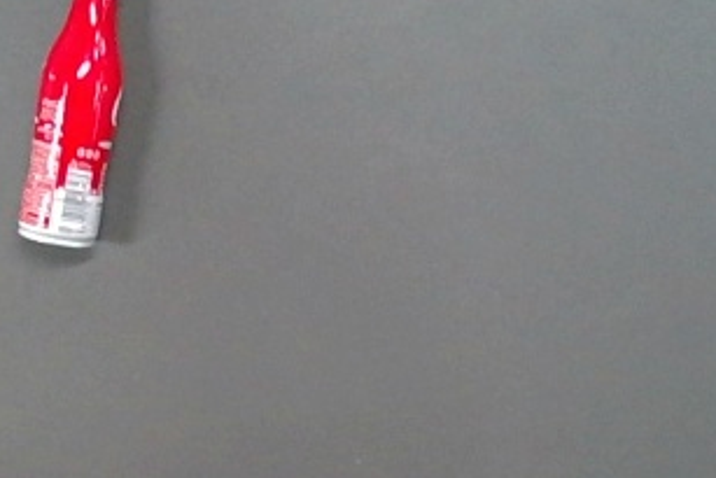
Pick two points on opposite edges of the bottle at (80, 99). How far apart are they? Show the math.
Actual size ≈ 4.8 cm
Endpoints: (41, 93), (117, 105)
Size in the image = √((117 − 41)² + (105 − 93)²) = 77 px
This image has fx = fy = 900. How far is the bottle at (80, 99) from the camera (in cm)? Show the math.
Depth = focal length × actual size / size in the image = 900 × 4.8 / 77 = 56.1 cm
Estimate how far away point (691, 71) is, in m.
0.620
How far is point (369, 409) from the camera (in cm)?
66.3
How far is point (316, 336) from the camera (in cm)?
65.3
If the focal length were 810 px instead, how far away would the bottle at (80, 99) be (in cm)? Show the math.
Depth = focal length × actual size / size in the image = 810 × 4.8 / 77 = 50.5 cm
